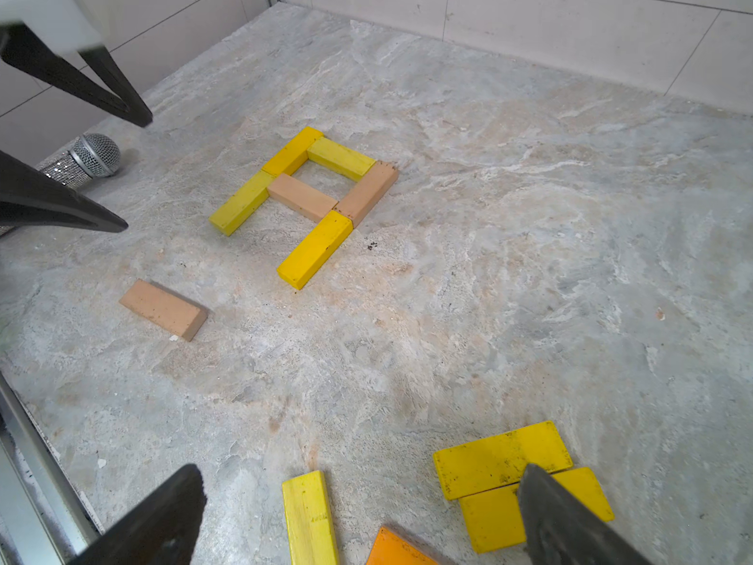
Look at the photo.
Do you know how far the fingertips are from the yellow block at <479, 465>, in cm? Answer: 17.0 cm
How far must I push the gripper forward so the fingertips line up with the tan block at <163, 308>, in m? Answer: 0.218 m
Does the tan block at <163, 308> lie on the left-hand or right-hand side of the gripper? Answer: left
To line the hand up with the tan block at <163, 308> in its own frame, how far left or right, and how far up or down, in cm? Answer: left by 19.3 cm / down by 6.7 cm
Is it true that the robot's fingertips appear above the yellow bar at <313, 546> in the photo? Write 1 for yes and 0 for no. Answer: 1
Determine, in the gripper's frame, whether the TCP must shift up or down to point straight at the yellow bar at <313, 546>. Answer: down
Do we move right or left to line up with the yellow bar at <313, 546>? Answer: left
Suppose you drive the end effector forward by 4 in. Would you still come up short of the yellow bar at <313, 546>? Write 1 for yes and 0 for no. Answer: 0
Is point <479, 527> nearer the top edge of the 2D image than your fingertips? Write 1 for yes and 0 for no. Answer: 0
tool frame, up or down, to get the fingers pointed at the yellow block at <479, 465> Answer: down
